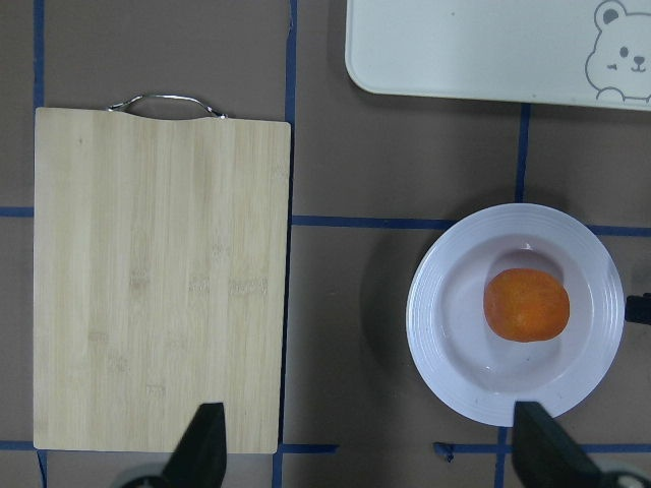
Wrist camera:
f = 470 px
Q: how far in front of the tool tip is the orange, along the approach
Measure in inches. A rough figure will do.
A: 11 in
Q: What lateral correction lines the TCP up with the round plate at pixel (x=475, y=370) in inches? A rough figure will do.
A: Right 6 in
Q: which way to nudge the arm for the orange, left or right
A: Right
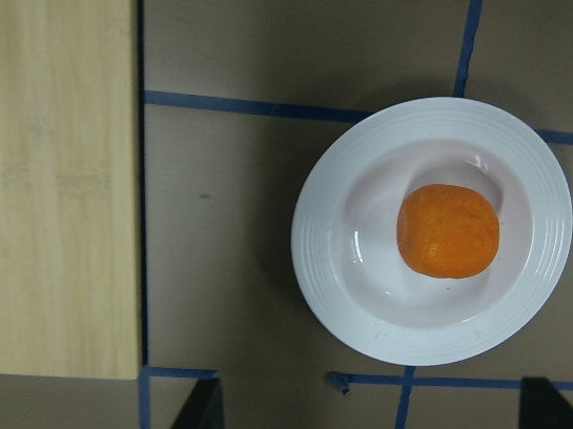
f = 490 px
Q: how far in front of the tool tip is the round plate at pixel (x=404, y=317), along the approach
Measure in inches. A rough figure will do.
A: 10 in
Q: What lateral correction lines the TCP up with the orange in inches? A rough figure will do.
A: Right 3 in
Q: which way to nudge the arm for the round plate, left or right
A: Right
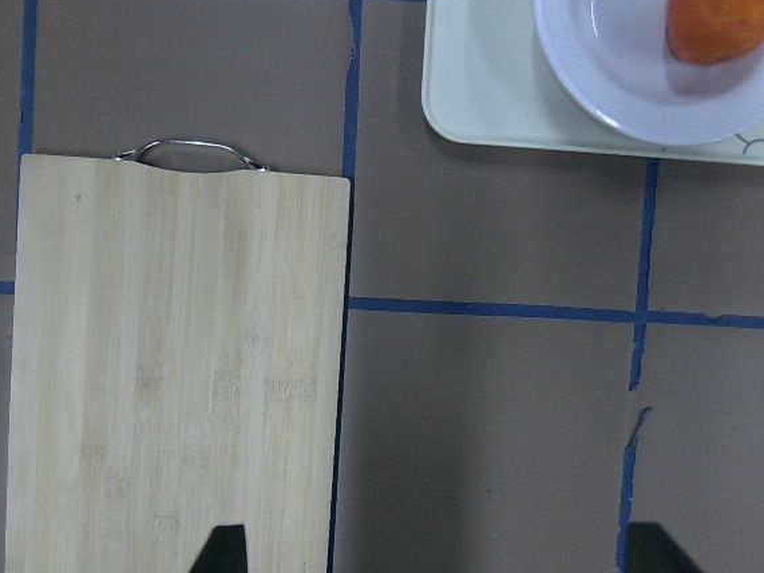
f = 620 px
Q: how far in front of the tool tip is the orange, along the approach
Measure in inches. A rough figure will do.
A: 12 in
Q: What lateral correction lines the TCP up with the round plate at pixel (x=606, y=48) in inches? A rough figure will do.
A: Right 6 in
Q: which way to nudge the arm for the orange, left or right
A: Right
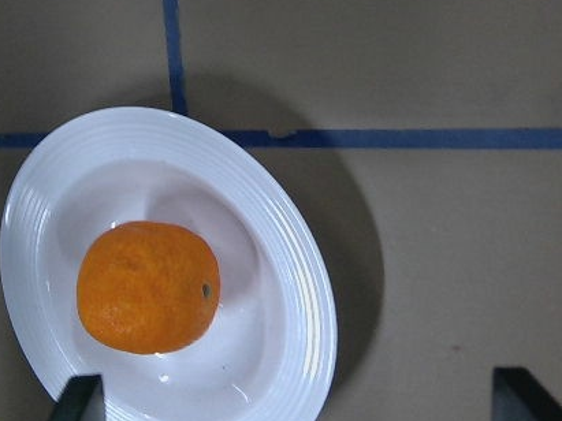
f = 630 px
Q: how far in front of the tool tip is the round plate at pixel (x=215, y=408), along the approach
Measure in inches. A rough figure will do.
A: 8 in
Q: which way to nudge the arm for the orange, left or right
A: Left
